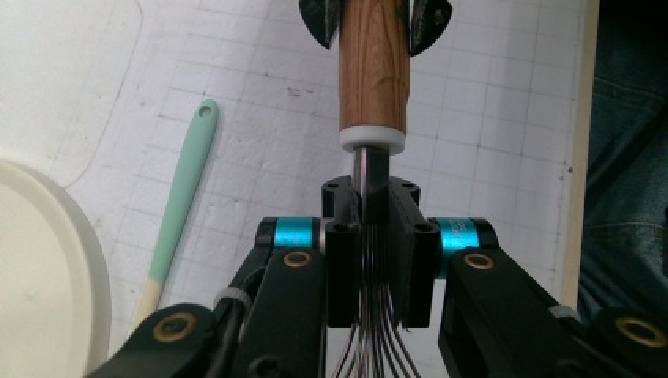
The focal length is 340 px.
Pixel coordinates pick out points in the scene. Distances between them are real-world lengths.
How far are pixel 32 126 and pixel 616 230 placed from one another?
40.0cm

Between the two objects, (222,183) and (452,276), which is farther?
(222,183)

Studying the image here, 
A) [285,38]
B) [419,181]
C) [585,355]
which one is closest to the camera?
[585,355]

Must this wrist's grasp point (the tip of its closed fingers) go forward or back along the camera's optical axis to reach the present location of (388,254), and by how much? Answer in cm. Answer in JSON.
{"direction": "back", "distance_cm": 2.3}

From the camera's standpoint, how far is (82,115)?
0.213 m

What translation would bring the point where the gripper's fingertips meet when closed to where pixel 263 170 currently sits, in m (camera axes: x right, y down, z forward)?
(-0.050, -0.016, 0.084)

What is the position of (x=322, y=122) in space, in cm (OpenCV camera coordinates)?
(-0.6, -3.8, 20.0)

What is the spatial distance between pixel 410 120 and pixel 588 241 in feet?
0.603

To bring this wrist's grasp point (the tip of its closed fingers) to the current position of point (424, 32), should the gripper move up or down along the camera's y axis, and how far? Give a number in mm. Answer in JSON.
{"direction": "up", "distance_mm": 50}

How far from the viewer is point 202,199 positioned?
0.195m

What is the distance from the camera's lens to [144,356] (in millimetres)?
50

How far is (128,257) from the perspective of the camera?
19.1 cm

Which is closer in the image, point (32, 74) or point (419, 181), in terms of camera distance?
point (419, 181)

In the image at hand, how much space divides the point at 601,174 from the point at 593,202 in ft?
0.095

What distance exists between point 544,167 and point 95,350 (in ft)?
0.842

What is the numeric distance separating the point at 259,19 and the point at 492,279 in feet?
0.702

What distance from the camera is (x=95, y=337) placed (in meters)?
0.175

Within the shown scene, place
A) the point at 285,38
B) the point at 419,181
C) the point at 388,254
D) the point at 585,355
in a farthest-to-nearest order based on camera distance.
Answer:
the point at 285,38 → the point at 419,181 → the point at 388,254 → the point at 585,355

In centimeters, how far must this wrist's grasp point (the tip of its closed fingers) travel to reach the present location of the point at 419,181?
8.5

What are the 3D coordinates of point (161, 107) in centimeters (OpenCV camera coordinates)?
(-10.6, -4.9, 21.0)

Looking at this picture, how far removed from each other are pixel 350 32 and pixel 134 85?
18.4 cm

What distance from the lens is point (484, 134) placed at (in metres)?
0.192

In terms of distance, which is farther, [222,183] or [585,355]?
[222,183]

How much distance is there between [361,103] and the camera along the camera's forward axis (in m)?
0.085

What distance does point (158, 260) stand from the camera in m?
0.184

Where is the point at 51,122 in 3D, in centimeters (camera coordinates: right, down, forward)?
(-17.8, -4.1, 21.3)

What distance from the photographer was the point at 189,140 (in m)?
0.197
